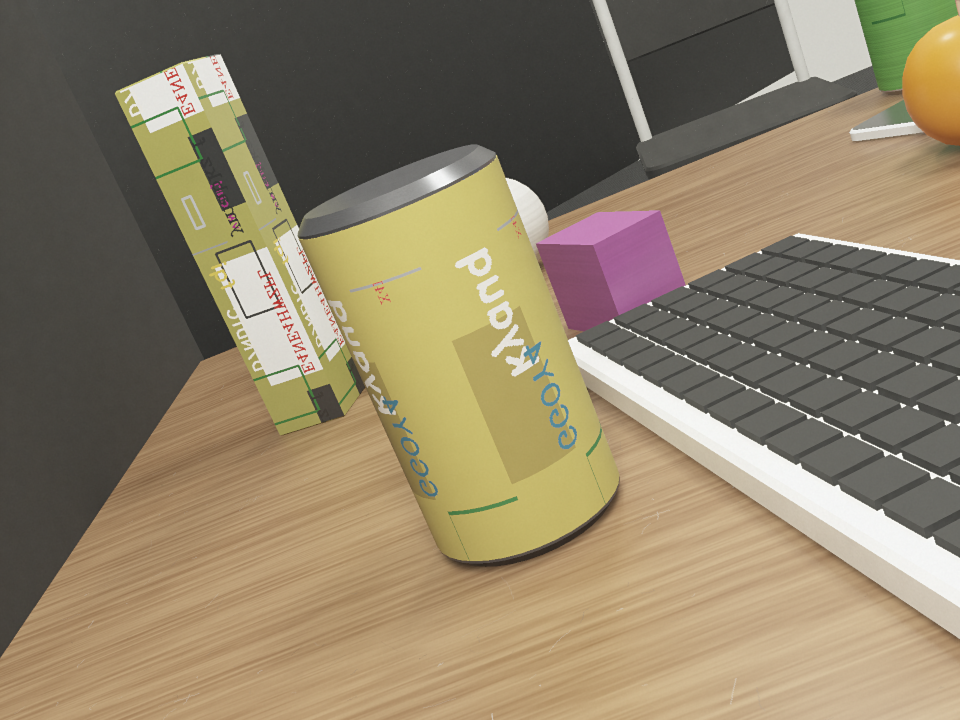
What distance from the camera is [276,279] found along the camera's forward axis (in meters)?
0.53

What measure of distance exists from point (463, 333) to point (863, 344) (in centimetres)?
13.4

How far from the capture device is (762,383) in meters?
0.35

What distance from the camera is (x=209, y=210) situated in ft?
1.72

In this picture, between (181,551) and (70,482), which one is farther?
(70,482)

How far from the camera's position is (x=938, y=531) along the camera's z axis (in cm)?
23.7

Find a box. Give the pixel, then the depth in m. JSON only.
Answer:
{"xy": [243, 240], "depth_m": 0.527}

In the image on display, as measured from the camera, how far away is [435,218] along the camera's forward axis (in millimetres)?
300

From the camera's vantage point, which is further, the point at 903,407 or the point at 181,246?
the point at 181,246

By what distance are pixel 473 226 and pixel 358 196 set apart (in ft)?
0.13

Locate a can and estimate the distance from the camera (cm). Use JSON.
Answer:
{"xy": [464, 356], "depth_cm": 31.0}

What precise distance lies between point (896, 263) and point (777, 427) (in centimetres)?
12.5

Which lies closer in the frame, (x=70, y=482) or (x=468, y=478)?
(x=468, y=478)

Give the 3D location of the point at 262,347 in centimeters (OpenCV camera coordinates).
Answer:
(-11.2, -0.6, 54.7)

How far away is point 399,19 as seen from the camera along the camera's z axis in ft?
14.04

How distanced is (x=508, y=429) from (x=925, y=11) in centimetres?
56.5

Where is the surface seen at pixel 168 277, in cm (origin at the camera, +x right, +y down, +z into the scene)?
(-108.7, -28.8, 371.8)

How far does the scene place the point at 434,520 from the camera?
1.117 feet

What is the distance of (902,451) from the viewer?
27.5 cm
